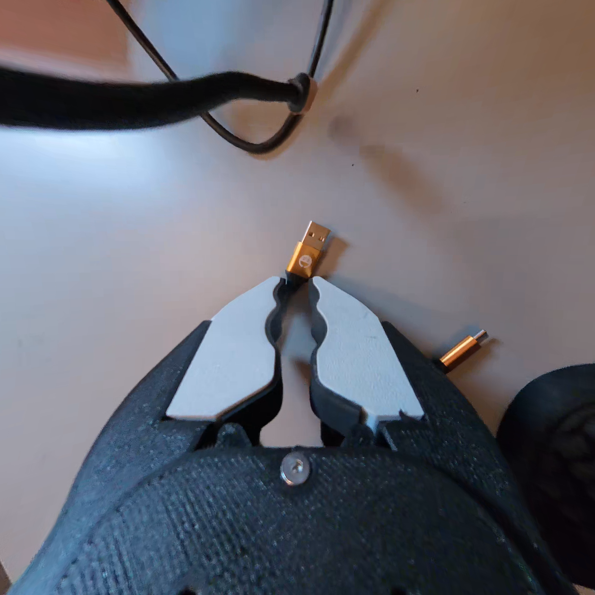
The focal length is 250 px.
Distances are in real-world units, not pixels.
- distance the point at (585,195) and the point at (193,428)
- 19.9cm
- Estimate the camera's range to the point at (193,428).
- 6.0cm
- Let me know the depth of the point at (68,407).
- 18.0cm
- How far away from the viewer does the point at (41,575) sit?
- 4.0cm
- Is the point at (126,367) less than 9cm from the camera? Return a boolean.
- false
- Depth of the point at (185,306) from the viewer?
- 15.9cm
- From where the camera stands, is the point at (61,301) or the point at (585,195) closer?
- the point at (585,195)
- What's the straight distance from the point at (126,367) over to the point at (61,301)?
- 6.1cm
